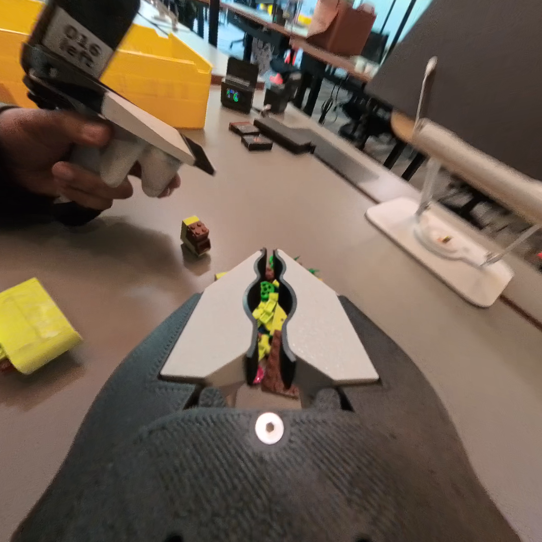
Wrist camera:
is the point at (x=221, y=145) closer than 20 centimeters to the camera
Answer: no
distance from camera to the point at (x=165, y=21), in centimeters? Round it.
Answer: ~100 centimeters
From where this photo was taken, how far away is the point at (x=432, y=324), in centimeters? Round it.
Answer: ~27 centimeters
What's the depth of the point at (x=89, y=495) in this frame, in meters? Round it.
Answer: ~0.04 meters
